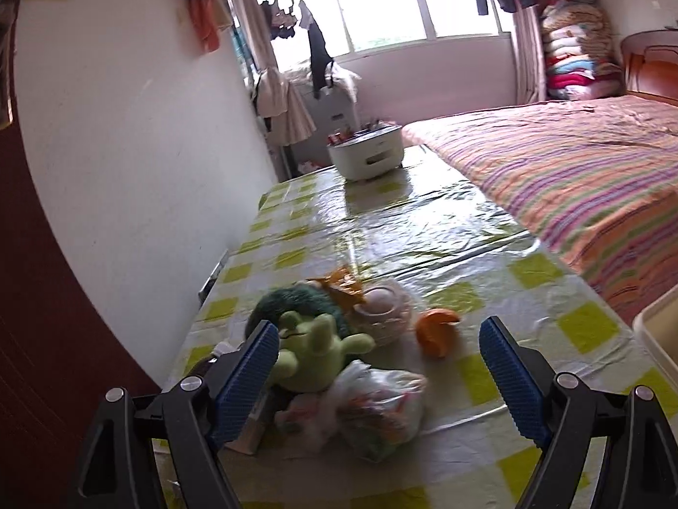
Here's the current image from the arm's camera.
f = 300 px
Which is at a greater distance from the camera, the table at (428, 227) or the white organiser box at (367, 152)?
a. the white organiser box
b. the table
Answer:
a.
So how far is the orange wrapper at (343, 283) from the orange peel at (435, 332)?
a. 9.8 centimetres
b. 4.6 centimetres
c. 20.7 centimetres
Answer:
a.
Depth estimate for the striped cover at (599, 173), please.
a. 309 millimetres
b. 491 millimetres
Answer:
b.
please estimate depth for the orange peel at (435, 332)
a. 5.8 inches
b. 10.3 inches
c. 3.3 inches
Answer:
b.
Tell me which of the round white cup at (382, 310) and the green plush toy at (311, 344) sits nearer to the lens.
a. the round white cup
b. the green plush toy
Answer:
b.
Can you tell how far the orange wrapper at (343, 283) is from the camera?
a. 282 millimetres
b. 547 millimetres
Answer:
a.
